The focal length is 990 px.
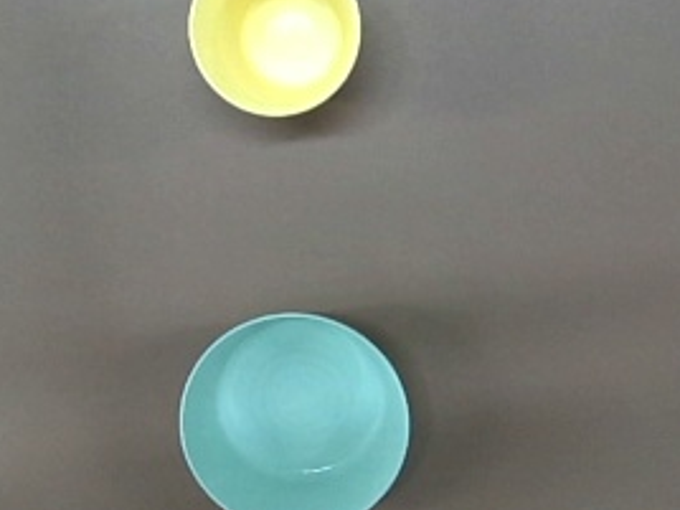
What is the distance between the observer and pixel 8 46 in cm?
52.6

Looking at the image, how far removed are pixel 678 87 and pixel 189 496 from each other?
0.353 meters

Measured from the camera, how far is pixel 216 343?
51.1cm

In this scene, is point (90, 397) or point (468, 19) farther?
point (90, 397)

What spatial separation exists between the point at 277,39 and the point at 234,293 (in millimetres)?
139

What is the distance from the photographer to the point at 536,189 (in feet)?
1.731

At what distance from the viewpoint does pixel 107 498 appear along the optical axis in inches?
22.33

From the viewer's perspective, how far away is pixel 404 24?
51.6cm

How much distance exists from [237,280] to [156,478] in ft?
0.414

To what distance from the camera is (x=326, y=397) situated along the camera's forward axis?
1.809 feet

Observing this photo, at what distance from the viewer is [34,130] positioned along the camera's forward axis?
0.533m

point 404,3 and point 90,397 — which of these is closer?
point 404,3

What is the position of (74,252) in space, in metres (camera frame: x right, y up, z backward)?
(-0.146, 0.001, -0.543)

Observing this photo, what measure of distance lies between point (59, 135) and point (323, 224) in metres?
0.150

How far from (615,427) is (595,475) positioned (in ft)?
0.101

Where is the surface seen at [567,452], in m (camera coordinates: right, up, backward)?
(0.128, -0.112, -0.552)

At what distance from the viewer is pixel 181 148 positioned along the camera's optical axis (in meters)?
0.532

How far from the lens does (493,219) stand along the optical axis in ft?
1.744

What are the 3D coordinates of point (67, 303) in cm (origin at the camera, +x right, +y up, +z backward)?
(-15.1, -2.7, -54.8)

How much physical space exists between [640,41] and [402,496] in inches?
11.08
